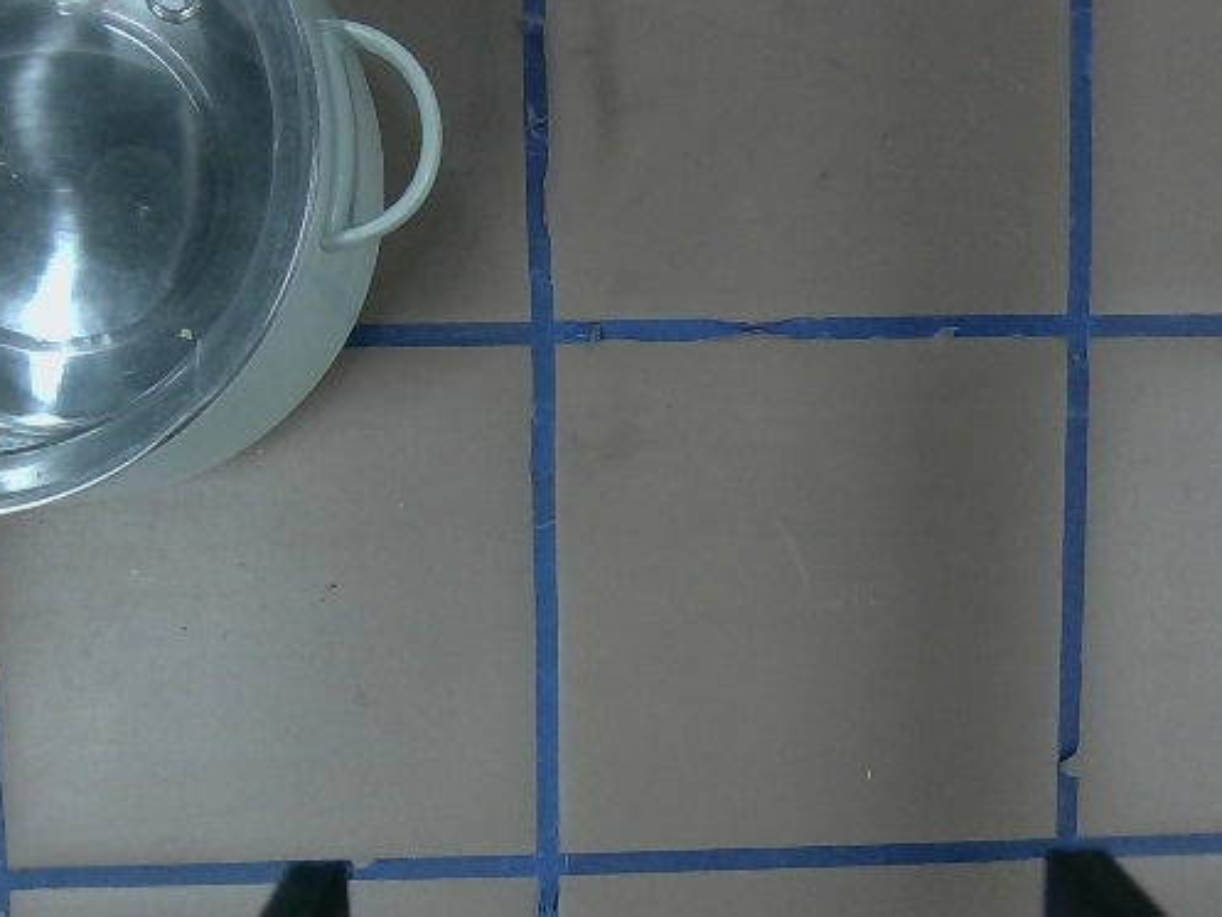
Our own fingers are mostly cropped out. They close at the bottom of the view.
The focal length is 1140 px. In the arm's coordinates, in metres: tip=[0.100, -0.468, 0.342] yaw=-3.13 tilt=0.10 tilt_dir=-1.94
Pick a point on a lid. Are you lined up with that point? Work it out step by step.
Lid: pixel (60, 170)
Going straight down, the gripper lands at: (606, 588)
Offset right in the image ≈ -0.188 m
Offset up in the image ≈ 0.161 m
Image right, in the arm's axes = (cos(yaw), sin(yaw)) = (cos(-3.13), sin(-3.13)) = (-1.000, -0.012)
Image up, in the arm's axes = (-sin(yaw), cos(yaw)) = (0.012, -1.000)
Move = offset right × image right + offset up × image up = -0.188 × (-1.000, -0.012) + 0.161 × (0.012, -1.000) = (0.190, -0.159) m
Goal = tip + move = (0.100, -0.468) + (0.190, -0.159) = (0.290, -0.627) m
Distance to move = √(0.190² + (-0.159)²) = 0.248 m
Lined up (within 0.02 m)? 0.248 ≥ 0.02, so no
